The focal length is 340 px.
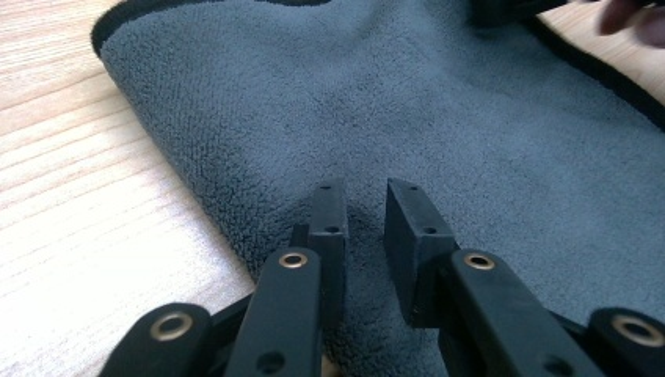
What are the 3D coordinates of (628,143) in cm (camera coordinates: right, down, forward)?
(14.2, -2.2, 16.3)

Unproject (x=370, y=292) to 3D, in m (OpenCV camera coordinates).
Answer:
(0.010, 0.027, 0.089)

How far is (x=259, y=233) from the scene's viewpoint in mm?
89

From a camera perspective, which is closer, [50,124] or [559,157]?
[50,124]

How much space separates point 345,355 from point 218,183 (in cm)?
5.5

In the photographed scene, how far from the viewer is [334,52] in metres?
0.141

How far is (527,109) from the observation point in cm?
16.4

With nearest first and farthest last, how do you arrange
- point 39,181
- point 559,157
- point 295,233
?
point 295,233
point 39,181
point 559,157

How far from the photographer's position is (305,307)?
5.8 centimetres

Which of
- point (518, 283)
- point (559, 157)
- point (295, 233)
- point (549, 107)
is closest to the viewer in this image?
point (518, 283)

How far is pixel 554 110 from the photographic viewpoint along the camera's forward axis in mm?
167

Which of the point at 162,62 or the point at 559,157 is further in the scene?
the point at 559,157

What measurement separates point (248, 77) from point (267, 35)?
2.7 centimetres

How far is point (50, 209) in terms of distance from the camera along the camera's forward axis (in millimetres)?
104

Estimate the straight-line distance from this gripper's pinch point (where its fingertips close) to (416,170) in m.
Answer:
0.024

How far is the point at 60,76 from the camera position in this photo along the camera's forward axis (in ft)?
0.427

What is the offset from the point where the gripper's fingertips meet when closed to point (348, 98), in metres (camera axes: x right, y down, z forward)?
(-0.004, -0.041, 0.013)

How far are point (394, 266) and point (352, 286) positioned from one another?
0.041 ft

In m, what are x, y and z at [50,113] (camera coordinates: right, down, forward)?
(-0.101, -0.027, 0.121)

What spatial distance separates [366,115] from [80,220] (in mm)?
99

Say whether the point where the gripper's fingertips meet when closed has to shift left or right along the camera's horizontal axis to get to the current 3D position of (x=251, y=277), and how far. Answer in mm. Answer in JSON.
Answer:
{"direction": "left", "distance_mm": 33}

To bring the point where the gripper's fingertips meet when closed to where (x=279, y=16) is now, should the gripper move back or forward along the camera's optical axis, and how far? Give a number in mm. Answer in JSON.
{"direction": "forward", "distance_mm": 25}

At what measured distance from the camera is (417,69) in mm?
150

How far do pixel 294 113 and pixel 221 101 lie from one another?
0.93 inches

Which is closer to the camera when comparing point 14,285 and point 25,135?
point 14,285

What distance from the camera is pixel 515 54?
0.581 feet

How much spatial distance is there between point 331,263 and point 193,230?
0.187 ft
